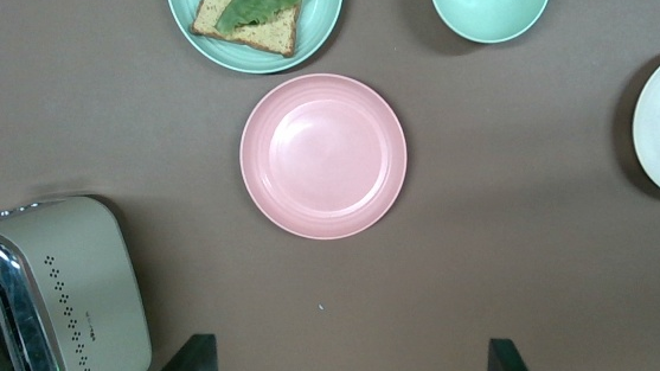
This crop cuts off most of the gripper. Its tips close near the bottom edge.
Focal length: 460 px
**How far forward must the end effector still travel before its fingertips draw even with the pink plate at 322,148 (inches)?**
16.3 inches.

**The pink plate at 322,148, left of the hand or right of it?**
Left.

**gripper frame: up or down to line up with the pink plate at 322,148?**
Up.

